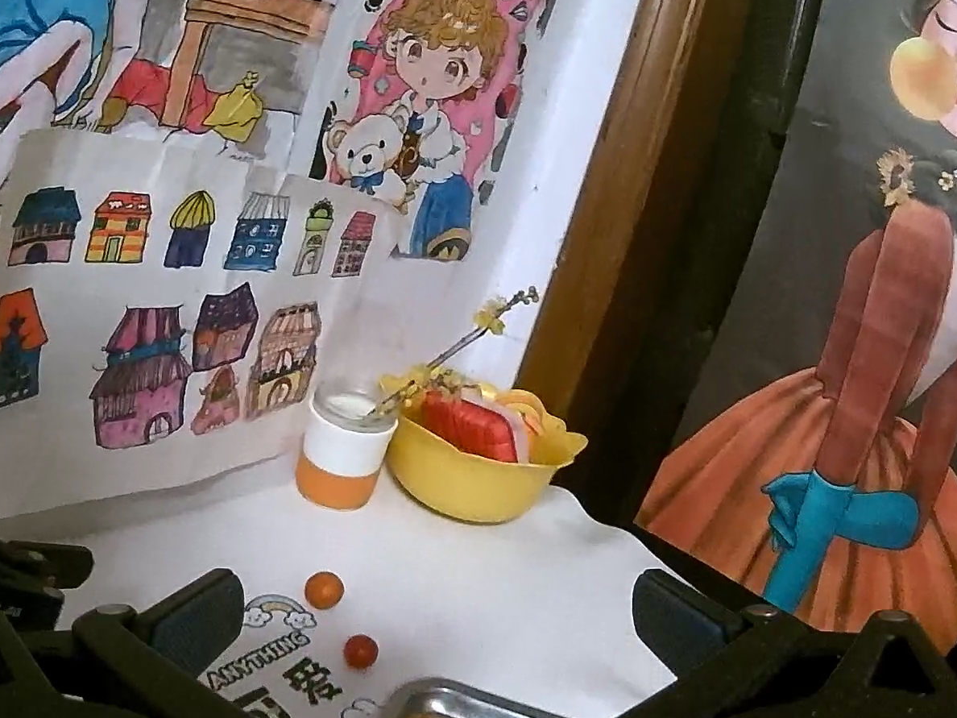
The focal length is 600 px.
(1) if the fingers only open to 100 mm, is the orange-white jar narrow enough for them? True or false?
Solution: true
(2) What 3D move in camera directions (left/right, up/down, forward/back) takes the orange-white jar @ x=343, y=446 to the position of the yellow bowl @ x=469, y=487?
Solution: 114 mm right, then 39 mm down, then 36 mm forward
